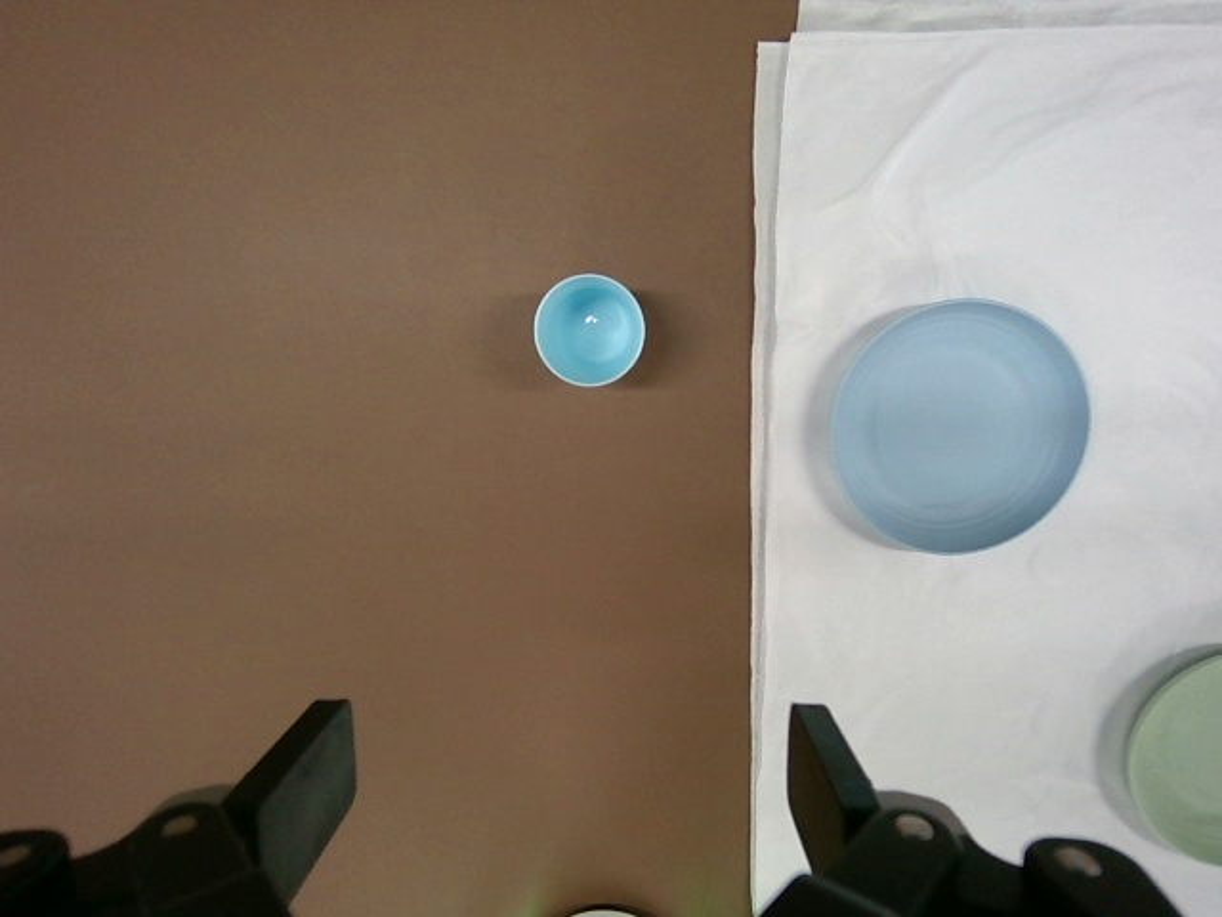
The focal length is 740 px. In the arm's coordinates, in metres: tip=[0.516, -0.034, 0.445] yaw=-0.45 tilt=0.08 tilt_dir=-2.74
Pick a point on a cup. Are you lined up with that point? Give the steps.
Cup: pixel (589, 329)
Going straight down, the gripper lands at: (635, 459)
Offset right in the image ≈ -0.033 m
Offset up in the image ≈ 0.105 m
Image right, in the arm's axes = (cos(yaw), sin(yaw)) = (cos(-0.45), sin(-0.45)) = (0.900, -0.435)
Image up, in the arm's axes = (-sin(yaw), cos(yaw)) = (0.435, 0.900)
Move = offset right · image right + offset up · image up = -0.033 · (0.900, -0.435) + 0.105 · (0.435, 0.900) = (0.016, 0.109) m
Goal = tip + move = (0.516, -0.034) + (0.016, 0.109) = (0.532, 0.075) m
Length of the move = √(0.016² + 0.109²) = 0.110 m
Lined up (within 0.02 m)? 0.110 ≥ 0.02, so no
